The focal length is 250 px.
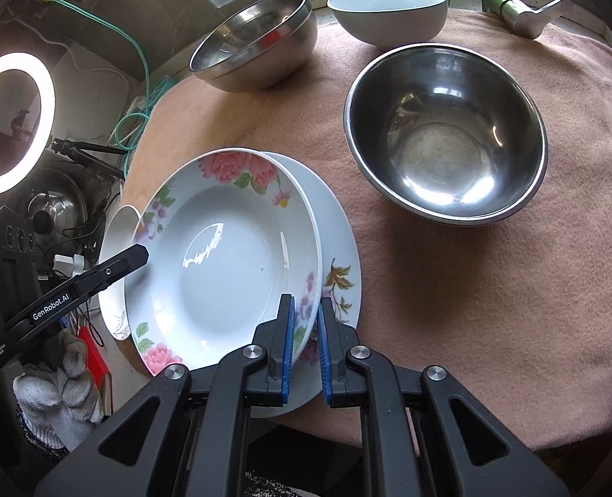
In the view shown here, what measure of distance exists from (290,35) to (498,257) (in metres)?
0.224

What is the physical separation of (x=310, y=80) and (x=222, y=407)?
0.253 metres

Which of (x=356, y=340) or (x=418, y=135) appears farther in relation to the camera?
(x=418, y=135)

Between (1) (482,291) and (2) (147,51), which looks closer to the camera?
(1) (482,291)

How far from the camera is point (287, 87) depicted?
211mm

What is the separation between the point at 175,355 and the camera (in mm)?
160

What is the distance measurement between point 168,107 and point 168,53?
24.3 cm

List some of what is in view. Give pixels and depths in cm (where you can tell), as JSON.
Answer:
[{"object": "flowered deep plate", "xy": [227, 262], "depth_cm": 17.3}, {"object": "white bowl", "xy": [386, 11]}, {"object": "red-sided steel bowl", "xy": [447, 132], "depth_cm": 12.6}, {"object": "large steel bowl", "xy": [256, 48], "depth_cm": 14.8}]

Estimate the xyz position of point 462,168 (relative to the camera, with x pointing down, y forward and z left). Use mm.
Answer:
(-47, 123, -94)

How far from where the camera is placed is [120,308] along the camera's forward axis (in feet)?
0.924

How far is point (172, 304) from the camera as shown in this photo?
182 mm

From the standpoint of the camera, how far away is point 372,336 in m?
0.145

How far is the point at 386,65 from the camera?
109 millimetres

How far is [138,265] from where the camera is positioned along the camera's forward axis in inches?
6.47

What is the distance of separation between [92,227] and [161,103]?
0.360 metres

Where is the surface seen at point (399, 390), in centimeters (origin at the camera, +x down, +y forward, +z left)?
(4.0, 5.9, -2.6)

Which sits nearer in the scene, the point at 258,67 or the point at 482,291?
the point at 482,291

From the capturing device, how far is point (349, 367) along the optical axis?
0.244ft
